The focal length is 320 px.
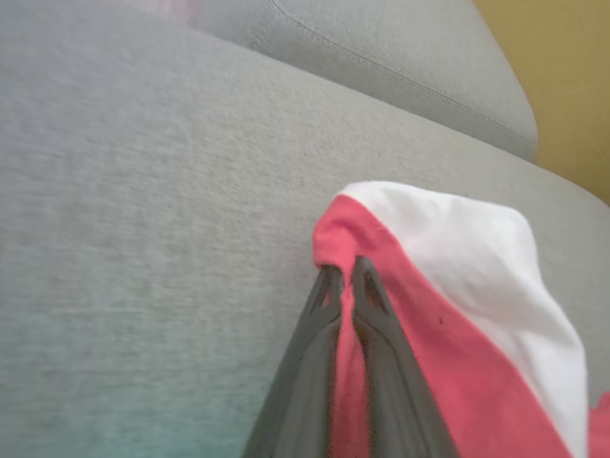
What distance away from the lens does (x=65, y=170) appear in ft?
0.42

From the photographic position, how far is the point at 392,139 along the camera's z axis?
0.25m

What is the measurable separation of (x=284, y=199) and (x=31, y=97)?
11.1 cm

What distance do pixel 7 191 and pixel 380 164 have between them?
191mm

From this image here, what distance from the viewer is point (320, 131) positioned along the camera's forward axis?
0.21m

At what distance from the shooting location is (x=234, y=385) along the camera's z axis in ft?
0.36

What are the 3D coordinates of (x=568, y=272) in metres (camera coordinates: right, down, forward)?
(0.261, 0.043, 0.280)

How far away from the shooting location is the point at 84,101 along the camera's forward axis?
0.495 feet

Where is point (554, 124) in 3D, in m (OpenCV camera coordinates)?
(0.470, -0.200, 0.544)

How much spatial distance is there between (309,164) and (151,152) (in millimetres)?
81

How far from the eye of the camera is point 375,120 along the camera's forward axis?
255 millimetres

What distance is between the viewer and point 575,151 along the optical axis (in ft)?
1.74

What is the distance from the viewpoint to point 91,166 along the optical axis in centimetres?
13.4

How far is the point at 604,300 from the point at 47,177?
1.437 ft

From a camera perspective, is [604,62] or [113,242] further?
[604,62]

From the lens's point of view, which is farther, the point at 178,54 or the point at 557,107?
the point at 557,107

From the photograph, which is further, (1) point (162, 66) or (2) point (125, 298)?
(1) point (162, 66)

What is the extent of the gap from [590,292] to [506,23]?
65.5 cm

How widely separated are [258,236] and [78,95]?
100mm

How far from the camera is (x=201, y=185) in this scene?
15.0 cm

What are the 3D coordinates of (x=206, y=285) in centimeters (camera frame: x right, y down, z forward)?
(-3.7, 2.2, 12.6)

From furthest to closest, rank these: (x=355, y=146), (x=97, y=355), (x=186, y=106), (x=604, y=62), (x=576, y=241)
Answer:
(x=604, y=62)
(x=576, y=241)
(x=355, y=146)
(x=186, y=106)
(x=97, y=355)

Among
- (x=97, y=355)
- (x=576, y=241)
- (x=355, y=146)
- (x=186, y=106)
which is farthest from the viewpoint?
(x=576, y=241)
